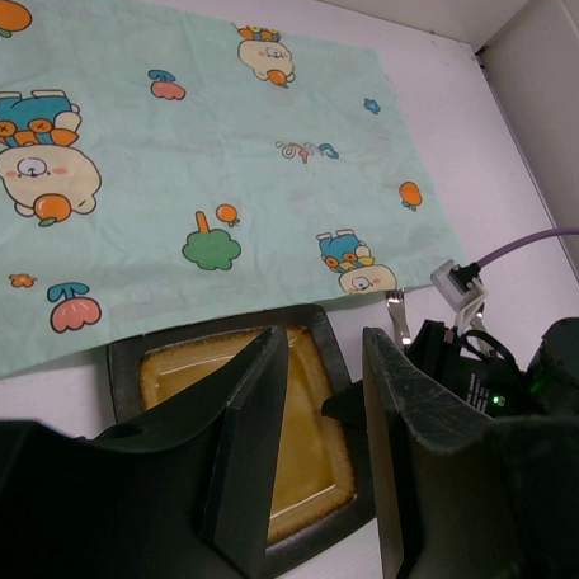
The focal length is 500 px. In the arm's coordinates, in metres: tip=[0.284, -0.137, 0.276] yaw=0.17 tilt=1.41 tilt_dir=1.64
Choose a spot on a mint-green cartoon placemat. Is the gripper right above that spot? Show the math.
Mint-green cartoon placemat: pixel (150, 166)
Spot straight below the gripper: (132, 455)
Error right in the picture ≈ -0.032 m (as if seen from straight overhead; perspective puts the point's pixel right of the landing spot)
Error up in the picture ≈ 0.241 m
Picture right, in the arm's axes = (cos(yaw), sin(yaw)) = (cos(0.17), sin(0.17)) = (0.986, 0.169)
Picture up, in the arm's axes = (-sin(yaw), cos(yaw)) = (-0.169, 0.986)
Move = error right × picture right + error up × picture up = -0.032 × (0.986, 0.169) + 0.241 × (-0.169, 0.986) = (-0.072, 0.232) m
Target = tip + move = (0.284, -0.137) + (-0.072, 0.232) = (0.212, 0.095) m
Length of the move = √((-0.072)² + 0.232²) = 0.243 m
Lined up (within 0.02 m)? 0.243 ≥ 0.02, so no
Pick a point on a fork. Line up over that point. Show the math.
Fork: pixel (395, 299)
Spot straight below the gripper: (132, 455)
Error right in the picture ≈ 0.243 m
Error up in the picture ≈ 0.186 m
Picture right, in the arm's axes = (cos(yaw), sin(yaw)) = (cos(0.17), sin(0.17)) = (0.986, 0.169)
Picture up, in the arm's axes = (-sin(yaw), cos(yaw)) = (-0.169, 0.986)
Move = error right × picture right + error up × picture up = 0.243 × (0.986, 0.169) + 0.186 × (-0.169, 0.986) = (0.208, 0.224) m
Target = tip + move = (0.284, -0.137) + (0.208, 0.224) = (0.492, 0.087) m
Length of the move = √(0.208² + 0.224²) = 0.306 m
Already lined up (within 0.02 m)? 0.306 ≥ 0.02, so no
